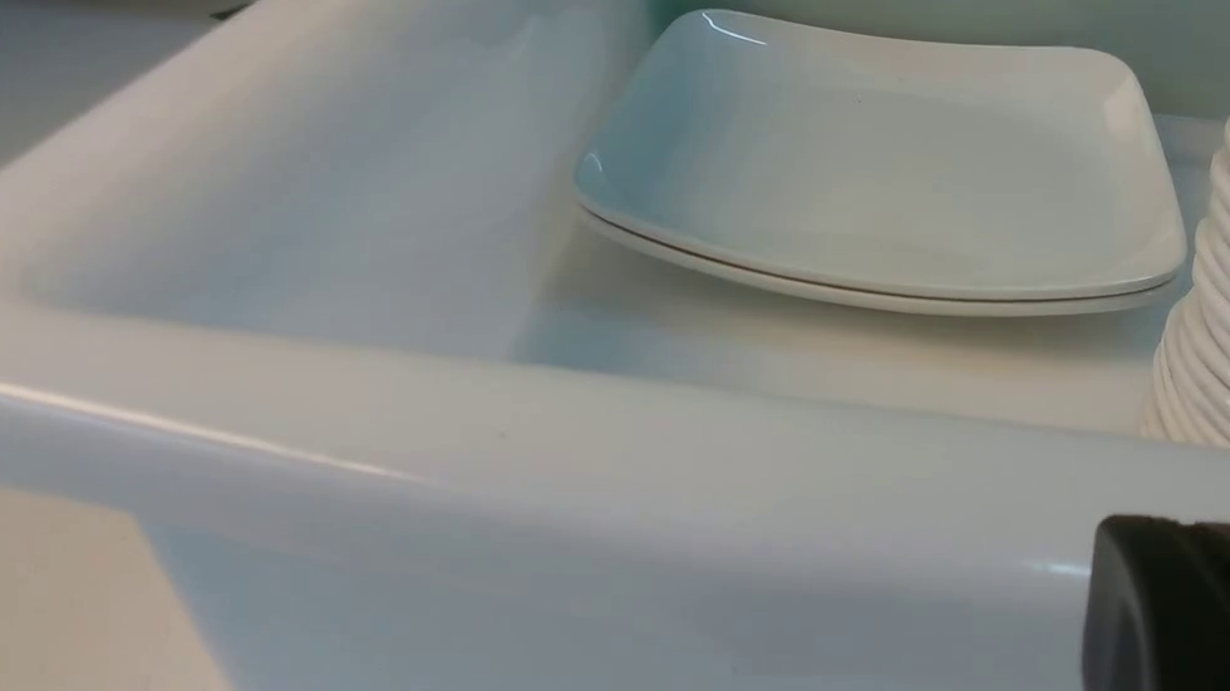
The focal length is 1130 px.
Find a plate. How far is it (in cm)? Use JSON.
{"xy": [837, 159], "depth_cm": 48.2}
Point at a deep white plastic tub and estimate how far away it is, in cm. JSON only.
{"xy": [559, 488], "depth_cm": 14.2}
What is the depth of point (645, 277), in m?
0.42
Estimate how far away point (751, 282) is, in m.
0.38
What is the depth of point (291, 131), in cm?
25.2
